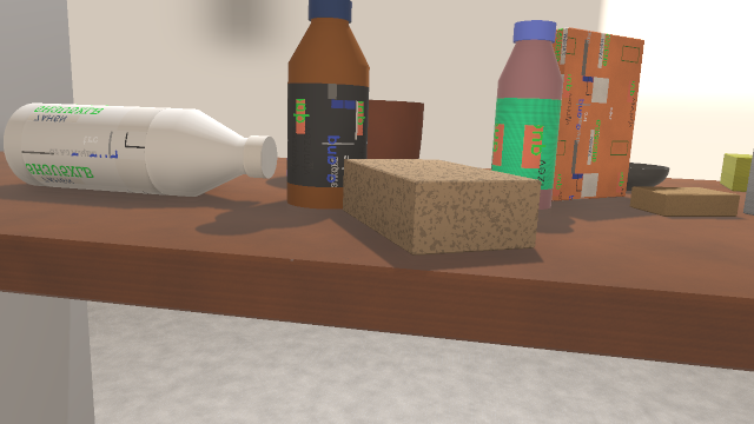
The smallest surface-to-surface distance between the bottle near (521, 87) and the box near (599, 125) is 15 mm.
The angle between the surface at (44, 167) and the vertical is 26 degrees.
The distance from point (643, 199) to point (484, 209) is 210 mm.
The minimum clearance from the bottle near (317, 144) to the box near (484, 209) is 7 mm.
